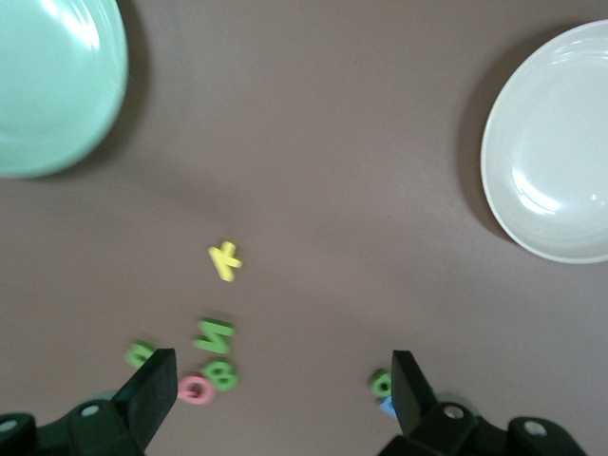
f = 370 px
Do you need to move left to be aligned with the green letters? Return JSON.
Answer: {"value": true}
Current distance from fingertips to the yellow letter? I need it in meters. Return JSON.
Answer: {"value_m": 0.19}
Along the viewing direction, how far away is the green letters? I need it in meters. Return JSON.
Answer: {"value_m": 0.35}
